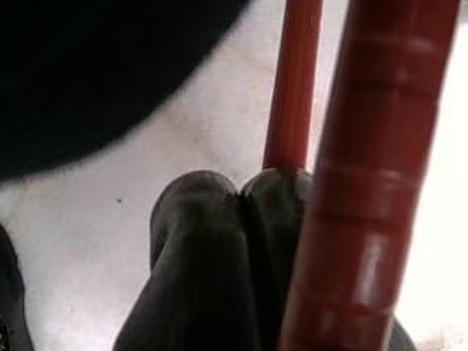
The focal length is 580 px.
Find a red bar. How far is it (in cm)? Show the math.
Position in the image: (387, 120)
Opposite edges: (315, 160), (423, 182)
Size in the image = √((423 − 315)² + (182 − 160)²) = 110 px
True size ≈ 1.1 cm
Distance = focal length × true size / size in the image = 580 × 1.1 / 110 = 5.8 cm
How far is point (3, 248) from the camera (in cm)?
60.3
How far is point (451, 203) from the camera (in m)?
0.581
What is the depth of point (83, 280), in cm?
60.7
